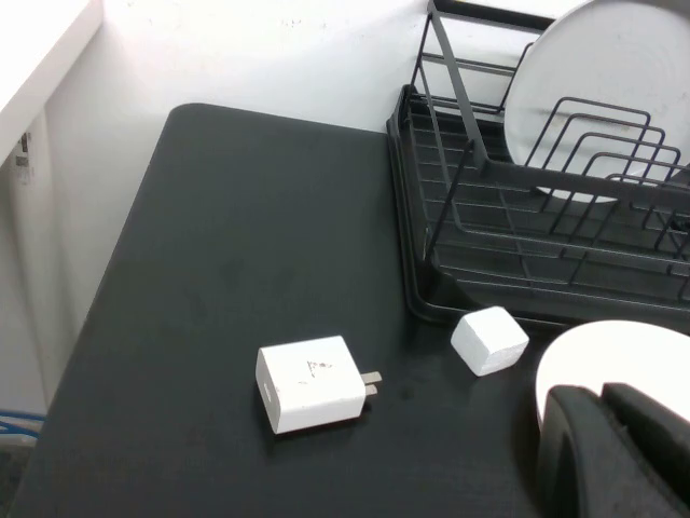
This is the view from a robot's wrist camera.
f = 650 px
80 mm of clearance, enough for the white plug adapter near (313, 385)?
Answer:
yep
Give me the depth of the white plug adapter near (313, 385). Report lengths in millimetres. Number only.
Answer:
367
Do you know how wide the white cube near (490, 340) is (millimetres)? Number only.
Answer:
43
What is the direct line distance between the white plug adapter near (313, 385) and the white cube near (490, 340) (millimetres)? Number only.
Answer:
129
